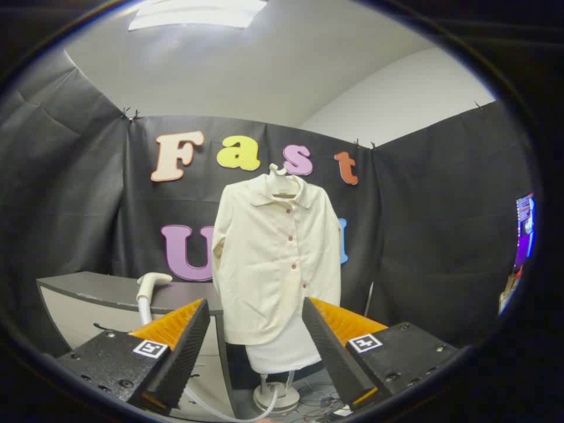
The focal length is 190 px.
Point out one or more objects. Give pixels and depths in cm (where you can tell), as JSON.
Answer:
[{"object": "pale hose", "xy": [145, 308], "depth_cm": 26.6}, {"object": "hanger", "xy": [282, 179]}, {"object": "padded form", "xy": [285, 352], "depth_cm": 43.9}, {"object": "grey counter", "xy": [100, 291]}]

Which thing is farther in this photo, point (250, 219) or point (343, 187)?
point (343, 187)

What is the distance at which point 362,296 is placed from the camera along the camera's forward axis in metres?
1.069

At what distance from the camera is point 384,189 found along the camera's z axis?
4.154ft

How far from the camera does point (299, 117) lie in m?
2.593

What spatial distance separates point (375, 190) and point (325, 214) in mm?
816

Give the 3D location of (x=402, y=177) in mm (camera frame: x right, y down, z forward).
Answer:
(855, -282, 1152)

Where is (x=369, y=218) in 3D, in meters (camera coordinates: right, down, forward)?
(0.574, 0.049, 1.173)

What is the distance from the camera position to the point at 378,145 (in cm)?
150.0

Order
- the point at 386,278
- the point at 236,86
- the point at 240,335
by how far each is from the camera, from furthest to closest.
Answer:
the point at 236,86, the point at 386,278, the point at 240,335

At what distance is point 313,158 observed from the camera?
114.6cm

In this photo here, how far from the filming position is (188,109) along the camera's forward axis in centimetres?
194.1

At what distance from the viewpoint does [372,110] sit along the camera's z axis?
157.0 cm

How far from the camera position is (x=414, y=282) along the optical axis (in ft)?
2.939

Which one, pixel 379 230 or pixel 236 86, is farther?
pixel 236 86

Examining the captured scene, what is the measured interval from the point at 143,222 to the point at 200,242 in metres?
0.295

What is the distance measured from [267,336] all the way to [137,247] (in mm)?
687

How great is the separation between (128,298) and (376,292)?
1361 millimetres
